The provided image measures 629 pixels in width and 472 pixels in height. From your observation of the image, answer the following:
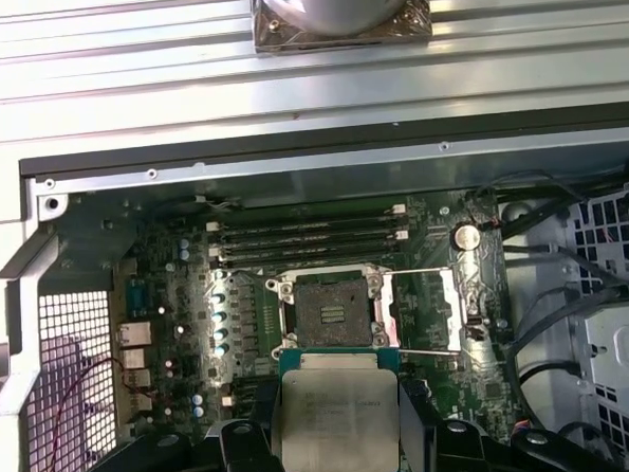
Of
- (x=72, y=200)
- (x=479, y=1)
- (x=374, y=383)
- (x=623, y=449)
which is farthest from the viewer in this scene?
(x=479, y=1)

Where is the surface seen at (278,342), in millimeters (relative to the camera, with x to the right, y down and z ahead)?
(-29, 85, 336)

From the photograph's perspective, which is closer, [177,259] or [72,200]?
[72,200]

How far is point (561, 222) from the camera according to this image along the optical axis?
0.356 meters

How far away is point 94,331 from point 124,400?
62mm

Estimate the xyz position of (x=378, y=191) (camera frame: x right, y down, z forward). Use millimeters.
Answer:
(50, -35, 329)

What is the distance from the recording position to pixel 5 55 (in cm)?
37.9

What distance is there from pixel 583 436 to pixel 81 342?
1.278ft

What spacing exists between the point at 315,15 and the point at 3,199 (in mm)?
271

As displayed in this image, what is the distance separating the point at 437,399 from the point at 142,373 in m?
0.231

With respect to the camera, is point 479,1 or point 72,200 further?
point 479,1

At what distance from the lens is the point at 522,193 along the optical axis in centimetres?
35.5

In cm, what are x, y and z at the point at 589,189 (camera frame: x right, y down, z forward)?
(21.8, -3.6, 33.0)

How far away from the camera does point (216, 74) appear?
15.00 inches

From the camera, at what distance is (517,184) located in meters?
0.347

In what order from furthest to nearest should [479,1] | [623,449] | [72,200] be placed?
[479,1] → [623,449] → [72,200]

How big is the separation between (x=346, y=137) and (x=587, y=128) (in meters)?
0.112

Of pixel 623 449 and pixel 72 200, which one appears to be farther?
pixel 623 449

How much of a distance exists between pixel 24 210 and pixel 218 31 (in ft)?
0.865

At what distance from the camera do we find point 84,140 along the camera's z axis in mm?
375

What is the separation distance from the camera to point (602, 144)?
195 millimetres

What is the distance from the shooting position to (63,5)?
0.388m

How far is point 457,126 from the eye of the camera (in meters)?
0.196
